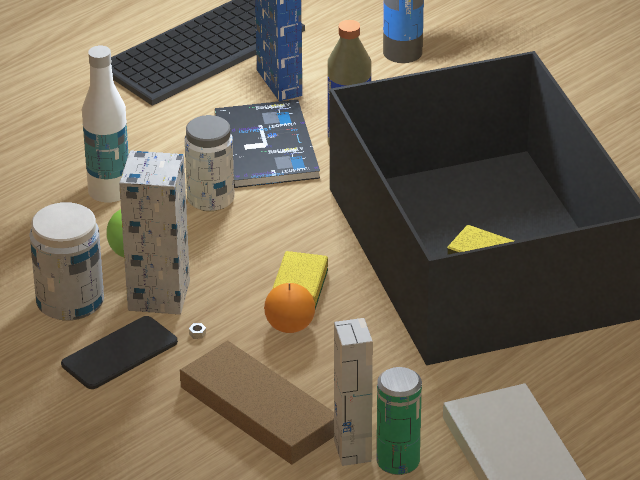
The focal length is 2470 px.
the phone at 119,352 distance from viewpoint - 3.2 meters
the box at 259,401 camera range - 3.1 meters
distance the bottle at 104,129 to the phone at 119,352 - 0.4 meters
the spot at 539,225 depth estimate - 3.4 meters
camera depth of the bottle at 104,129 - 3.4 meters
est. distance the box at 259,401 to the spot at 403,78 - 0.6 meters
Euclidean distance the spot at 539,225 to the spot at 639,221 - 0.3 meters
